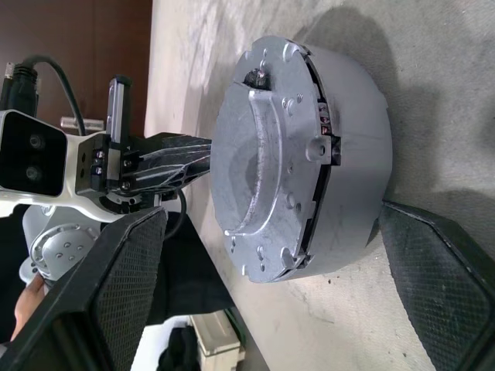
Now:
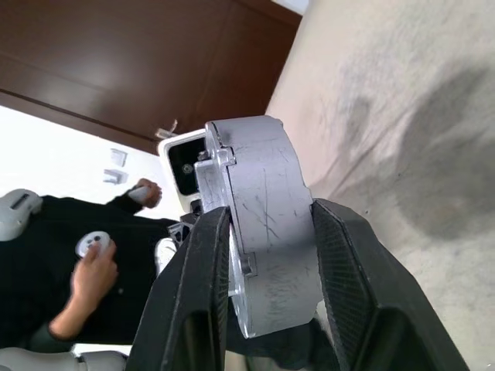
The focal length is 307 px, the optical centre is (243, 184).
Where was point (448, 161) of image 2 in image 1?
hidden
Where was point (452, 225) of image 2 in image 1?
hidden
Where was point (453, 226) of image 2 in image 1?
hidden
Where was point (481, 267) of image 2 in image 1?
hidden
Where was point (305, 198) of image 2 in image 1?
moved
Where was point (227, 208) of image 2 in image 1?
on the gripper
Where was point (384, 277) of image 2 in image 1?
on the gripper
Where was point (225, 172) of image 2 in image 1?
moved
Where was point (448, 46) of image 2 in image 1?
out of view
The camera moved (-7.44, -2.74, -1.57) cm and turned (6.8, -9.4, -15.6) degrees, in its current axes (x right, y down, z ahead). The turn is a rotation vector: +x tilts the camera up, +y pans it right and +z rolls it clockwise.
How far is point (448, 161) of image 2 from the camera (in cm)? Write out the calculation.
In image 1: hidden, so can't triangulate
Estimated depth ≈ 19.4 cm
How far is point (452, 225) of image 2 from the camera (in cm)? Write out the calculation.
In image 1: hidden, so can't triangulate
Estimated depth ≈ 17.9 cm
